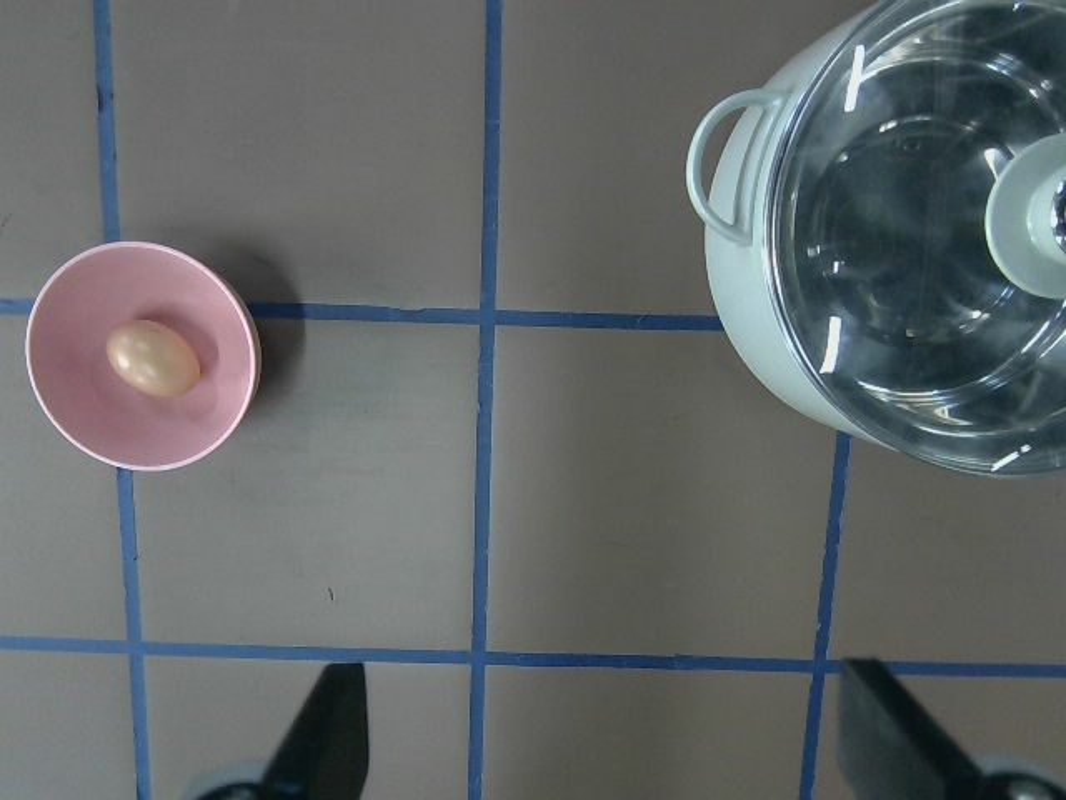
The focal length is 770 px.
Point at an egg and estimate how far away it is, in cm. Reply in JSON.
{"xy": [155, 357], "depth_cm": 47.9}
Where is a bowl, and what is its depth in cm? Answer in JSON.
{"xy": [100, 437], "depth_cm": 46.5}
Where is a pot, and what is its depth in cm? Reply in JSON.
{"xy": [745, 292], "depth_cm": 40.8}
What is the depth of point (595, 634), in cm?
53.9
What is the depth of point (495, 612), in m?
0.54
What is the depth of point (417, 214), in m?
0.49
